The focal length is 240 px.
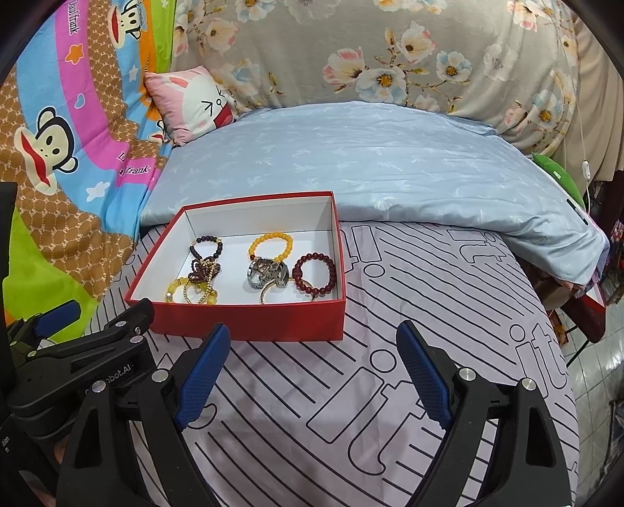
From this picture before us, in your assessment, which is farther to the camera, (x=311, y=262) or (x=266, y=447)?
(x=311, y=262)

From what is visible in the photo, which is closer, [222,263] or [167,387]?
[167,387]

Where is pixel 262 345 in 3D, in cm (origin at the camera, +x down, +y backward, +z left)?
(8.4, -23.0, 5.1)

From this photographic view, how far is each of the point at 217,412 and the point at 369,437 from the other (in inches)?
5.38

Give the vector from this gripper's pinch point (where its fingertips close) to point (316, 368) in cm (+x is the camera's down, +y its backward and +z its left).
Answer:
(6.2, -8.1, -0.2)

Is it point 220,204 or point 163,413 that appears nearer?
point 163,413

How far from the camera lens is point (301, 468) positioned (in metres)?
0.143

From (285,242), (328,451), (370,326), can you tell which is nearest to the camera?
(328,451)

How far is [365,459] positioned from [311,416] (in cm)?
6.1

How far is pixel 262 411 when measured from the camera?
7.10 inches

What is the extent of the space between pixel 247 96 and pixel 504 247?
110.8 cm

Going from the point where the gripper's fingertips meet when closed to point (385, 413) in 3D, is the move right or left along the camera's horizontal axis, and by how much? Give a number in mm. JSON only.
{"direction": "right", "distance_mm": 61}

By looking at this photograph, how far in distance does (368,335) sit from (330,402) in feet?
0.257

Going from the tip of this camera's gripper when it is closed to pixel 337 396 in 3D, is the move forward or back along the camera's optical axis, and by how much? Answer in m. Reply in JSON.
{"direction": "forward", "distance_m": 0.060}

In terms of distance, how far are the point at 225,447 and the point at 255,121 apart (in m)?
0.990

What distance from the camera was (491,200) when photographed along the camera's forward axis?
35.6 centimetres

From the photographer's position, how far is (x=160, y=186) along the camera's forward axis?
0.458m

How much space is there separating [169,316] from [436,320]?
10.95 inches

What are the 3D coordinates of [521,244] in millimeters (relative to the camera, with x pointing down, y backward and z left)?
(-34, -337, -401)

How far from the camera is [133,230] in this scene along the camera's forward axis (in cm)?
37.3

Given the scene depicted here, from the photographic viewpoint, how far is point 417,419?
0.538 ft

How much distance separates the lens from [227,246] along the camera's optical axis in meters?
0.345

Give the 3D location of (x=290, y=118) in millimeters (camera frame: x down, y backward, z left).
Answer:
(-542, -797, 85)

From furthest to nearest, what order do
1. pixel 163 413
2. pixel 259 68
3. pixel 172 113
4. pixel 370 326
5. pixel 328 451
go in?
1. pixel 259 68
2. pixel 172 113
3. pixel 370 326
4. pixel 328 451
5. pixel 163 413

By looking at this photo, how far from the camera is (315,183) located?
0.399 meters

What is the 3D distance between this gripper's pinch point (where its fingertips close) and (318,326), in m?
0.084

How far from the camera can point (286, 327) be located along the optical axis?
8.31 inches
